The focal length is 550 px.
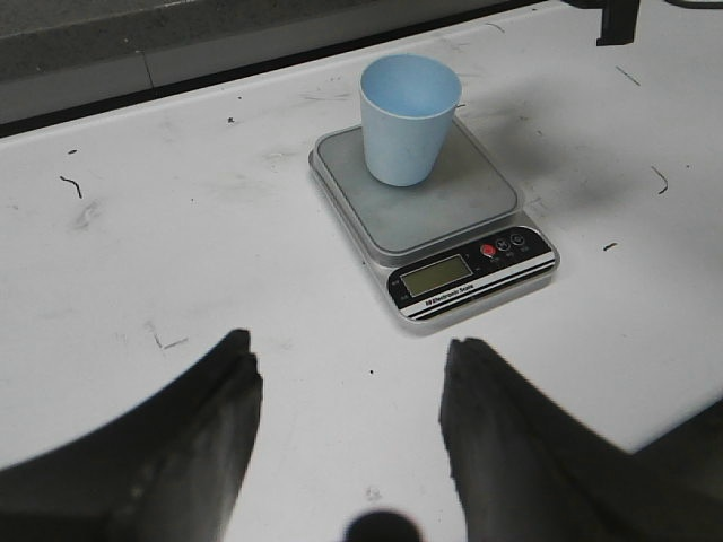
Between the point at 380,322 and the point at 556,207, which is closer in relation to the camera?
the point at 380,322

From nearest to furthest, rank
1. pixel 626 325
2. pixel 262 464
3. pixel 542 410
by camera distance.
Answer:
pixel 542 410, pixel 262 464, pixel 626 325

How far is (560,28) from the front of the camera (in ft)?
2.265

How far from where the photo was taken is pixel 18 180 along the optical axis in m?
0.491

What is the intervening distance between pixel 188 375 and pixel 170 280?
1.180 feet

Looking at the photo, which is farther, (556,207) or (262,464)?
(556,207)

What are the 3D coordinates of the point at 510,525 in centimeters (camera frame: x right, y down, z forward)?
(2.3, 4.3, 8.5)

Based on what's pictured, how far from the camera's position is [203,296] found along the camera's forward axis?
1.403 ft

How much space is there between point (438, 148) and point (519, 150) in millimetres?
146

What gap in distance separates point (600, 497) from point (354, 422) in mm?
321

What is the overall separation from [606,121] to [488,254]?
251mm

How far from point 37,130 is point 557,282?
49.4 cm

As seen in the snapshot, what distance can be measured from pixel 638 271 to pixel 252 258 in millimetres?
320

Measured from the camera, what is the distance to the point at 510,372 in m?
0.099

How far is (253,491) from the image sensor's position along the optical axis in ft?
1.126

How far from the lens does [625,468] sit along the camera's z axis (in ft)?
0.239

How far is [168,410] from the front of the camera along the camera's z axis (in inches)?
3.30

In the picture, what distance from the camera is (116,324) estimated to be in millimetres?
409

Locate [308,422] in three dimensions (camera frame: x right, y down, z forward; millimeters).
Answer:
(-36, 118, 371)

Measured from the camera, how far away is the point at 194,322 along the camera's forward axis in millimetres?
414

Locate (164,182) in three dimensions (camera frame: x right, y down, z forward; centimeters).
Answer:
(-17.8, -5.7, 49.9)

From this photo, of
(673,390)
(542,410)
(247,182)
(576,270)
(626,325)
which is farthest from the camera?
(247,182)
